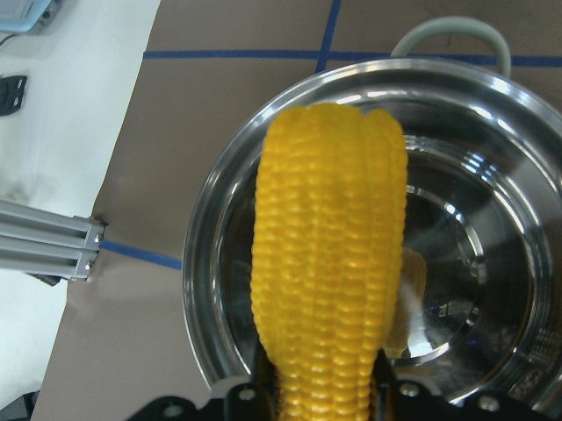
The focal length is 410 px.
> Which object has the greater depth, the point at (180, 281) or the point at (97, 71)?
point at (97, 71)
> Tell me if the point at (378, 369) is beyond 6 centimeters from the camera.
yes
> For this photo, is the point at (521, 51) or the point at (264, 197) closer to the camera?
point at (264, 197)
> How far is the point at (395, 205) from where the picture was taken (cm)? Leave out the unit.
12.0
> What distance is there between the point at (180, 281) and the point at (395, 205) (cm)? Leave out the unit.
33.4
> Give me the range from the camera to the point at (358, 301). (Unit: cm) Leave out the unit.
11.8
